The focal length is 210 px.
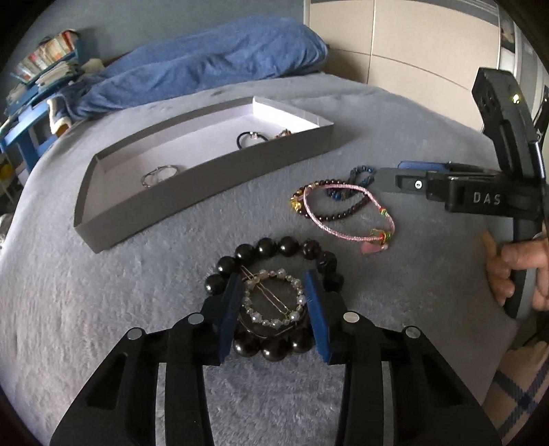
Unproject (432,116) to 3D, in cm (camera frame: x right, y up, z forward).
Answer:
(47.7, 33.2, 43.8)

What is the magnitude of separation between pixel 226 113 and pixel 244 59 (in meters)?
0.723

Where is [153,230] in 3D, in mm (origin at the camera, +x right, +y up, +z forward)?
(-105, -3, 162)

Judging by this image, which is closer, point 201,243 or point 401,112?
point 201,243

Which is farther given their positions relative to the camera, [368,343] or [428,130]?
[428,130]

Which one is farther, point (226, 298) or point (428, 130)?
point (428, 130)

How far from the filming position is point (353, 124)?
331mm

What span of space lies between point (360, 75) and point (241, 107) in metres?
1.455

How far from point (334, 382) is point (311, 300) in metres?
0.049

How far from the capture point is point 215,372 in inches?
3.55

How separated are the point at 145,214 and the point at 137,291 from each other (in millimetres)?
65

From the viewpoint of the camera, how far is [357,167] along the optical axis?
0.730 ft

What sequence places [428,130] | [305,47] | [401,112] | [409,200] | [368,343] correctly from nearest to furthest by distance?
1. [368,343]
2. [409,200]
3. [428,130]
4. [401,112]
5. [305,47]

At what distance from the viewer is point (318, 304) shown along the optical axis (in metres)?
0.088

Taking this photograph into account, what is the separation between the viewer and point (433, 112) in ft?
1.549

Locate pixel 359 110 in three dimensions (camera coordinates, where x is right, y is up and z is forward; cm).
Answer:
(19.3, 26.4, 40.1)

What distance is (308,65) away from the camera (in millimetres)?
792

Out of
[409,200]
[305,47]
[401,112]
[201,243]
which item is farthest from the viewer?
[305,47]

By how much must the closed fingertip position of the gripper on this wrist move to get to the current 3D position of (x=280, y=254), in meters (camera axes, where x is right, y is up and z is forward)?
(0.005, 0.016, 0.012)

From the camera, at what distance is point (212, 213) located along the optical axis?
0.175 meters

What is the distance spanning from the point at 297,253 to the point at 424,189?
0.103 m

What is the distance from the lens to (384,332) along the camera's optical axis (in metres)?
0.069

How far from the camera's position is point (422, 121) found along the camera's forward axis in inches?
15.48

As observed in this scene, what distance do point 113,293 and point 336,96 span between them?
25.08 inches

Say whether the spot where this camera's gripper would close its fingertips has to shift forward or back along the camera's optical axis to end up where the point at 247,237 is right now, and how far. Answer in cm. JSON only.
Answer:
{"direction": "forward", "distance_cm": 2.5}

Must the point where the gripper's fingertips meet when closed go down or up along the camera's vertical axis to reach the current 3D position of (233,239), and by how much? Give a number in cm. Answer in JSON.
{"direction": "up", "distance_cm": 2.5}

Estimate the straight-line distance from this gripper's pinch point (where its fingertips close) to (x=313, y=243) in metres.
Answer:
0.035
